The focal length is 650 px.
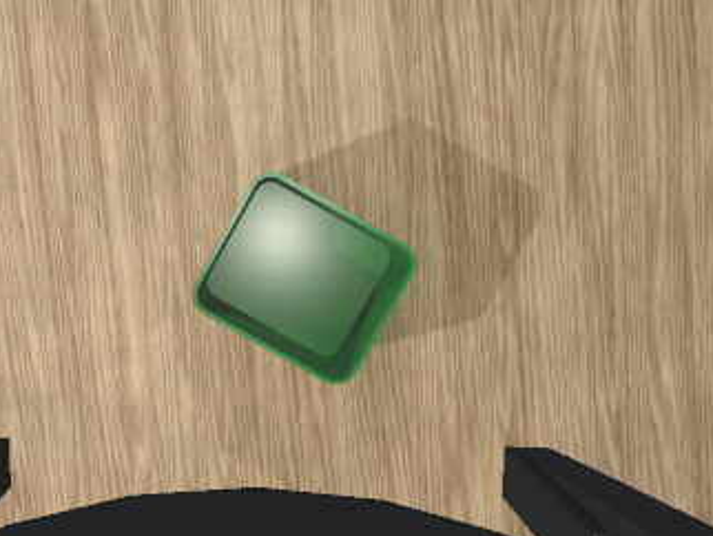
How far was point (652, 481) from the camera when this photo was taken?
0.538 metres

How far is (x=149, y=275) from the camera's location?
47.2cm

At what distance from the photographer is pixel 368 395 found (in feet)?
1.649

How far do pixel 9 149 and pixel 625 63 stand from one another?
0.455m

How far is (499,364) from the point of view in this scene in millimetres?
514

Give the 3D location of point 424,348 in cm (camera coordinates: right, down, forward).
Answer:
(4.8, 6.1, 50.6)

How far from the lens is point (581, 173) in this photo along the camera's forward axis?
1.676ft

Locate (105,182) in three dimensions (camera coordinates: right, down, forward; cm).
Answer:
(-18.6, -6.3, 46.2)

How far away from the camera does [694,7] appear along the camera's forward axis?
1.681ft

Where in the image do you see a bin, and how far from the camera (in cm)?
[304,277], 48.6 cm

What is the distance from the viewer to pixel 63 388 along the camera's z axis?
0.470 m

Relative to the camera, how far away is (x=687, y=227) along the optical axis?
0.525 metres
